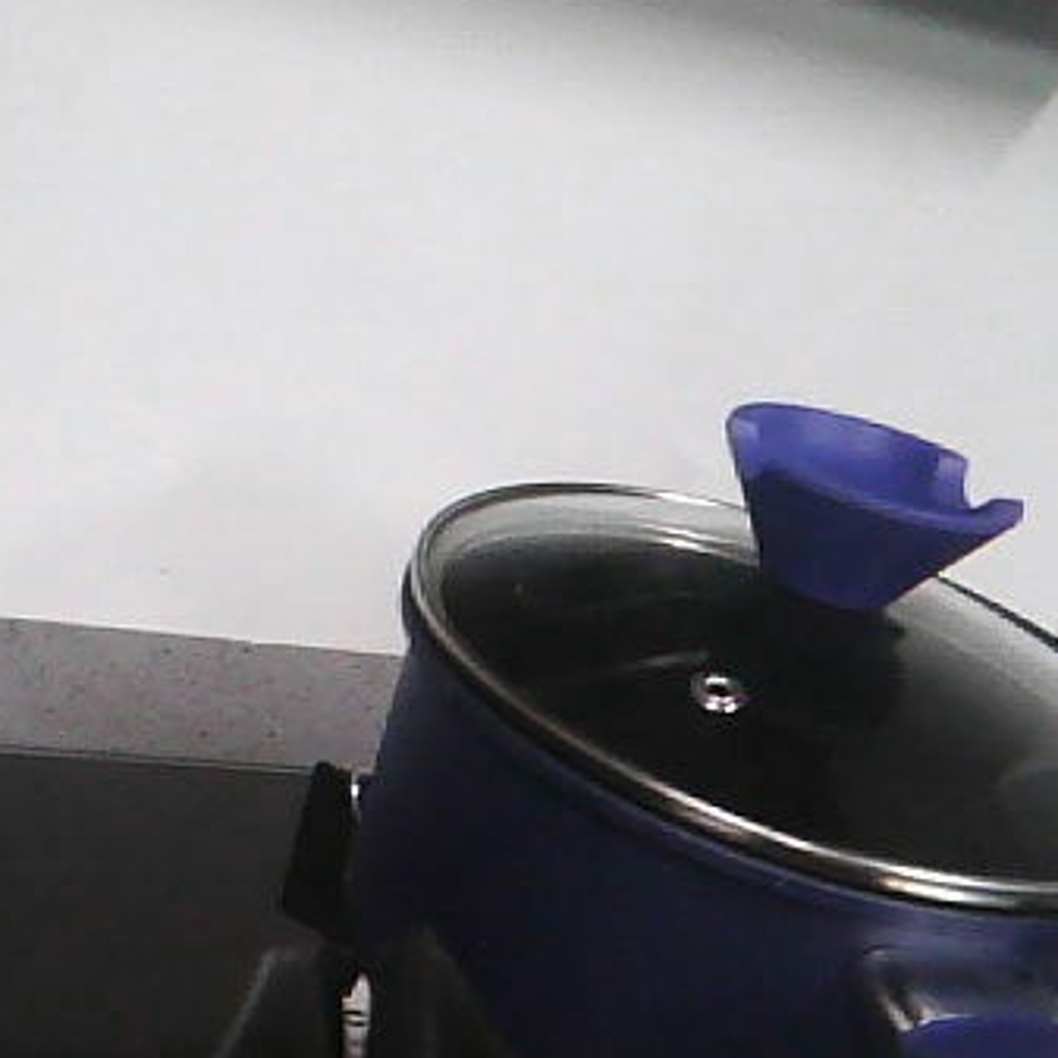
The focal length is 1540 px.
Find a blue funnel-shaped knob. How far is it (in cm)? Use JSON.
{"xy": [861, 507], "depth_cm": 28.7}
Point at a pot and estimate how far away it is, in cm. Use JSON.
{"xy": [676, 933], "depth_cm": 27.3}
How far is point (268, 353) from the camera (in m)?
0.547
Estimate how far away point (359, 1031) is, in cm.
10.4
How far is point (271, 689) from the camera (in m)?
0.576
